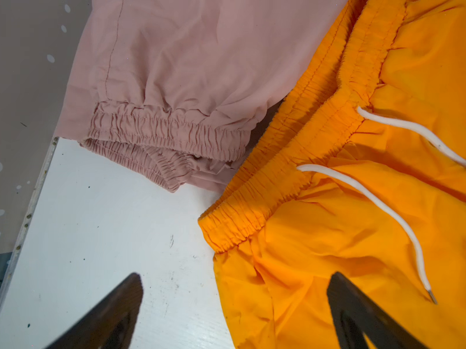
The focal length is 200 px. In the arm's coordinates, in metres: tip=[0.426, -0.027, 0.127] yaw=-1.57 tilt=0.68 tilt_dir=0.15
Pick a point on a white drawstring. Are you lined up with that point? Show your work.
White drawstring: at (416, 127)
Spot straight below the gripper: (242, 249)
Offset right in the picture ≈ 0.149 m
Offset up in the picture ≈ 0.097 m
Picture right, in the arm's axes = (cos(yaw), sin(yaw)) = (cos(-1.57), sin(-1.57)) = (0.001, -1.000)
Picture up, in the arm's axes = (-sin(yaw), cos(yaw)) = (1.000, 0.001)
Move = offset right * picture right + offset up * picture up = 0.149 * (0.001, -1.000) + 0.097 * (1.000, 0.001) = (0.097, -0.149) m
Target = tip + move = (0.426, -0.027) + (0.097, -0.149) = (0.523, -0.176) m
Length of the move = sqrt(0.097^2 + (-0.149)^2) = 0.178 m
Lined up (within 0.02 m)? 0.178 >= 0.02, so no
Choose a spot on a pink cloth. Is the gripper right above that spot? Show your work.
Pink cloth: at (183, 69)
Spot straight below the gripper: (242, 249)
Offset right in the picture ≈ -0.061 m
Offset up in the picture ≈ 0.172 m
Picture right, in the arm's axes = (cos(yaw), sin(yaw)) = (cos(-1.57), sin(-1.57)) = (0.001, -1.000)
Picture up, in the arm's axes = (-sin(yaw), cos(yaw)) = (1.000, 0.001)
Move = offset right * picture right + offset up * picture up = -0.061 * (0.001, -1.000) + 0.172 * (1.000, 0.001) = (0.172, 0.061) m
Target = tip + move = (0.426, -0.027) + (0.172, 0.061) = (0.598, 0.034) m
Length of the move = sqrt(0.172^2 + 0.061^2) = 0.182 m
Lined up (within 0.02 m)? 0.182 >= 0.02, so no
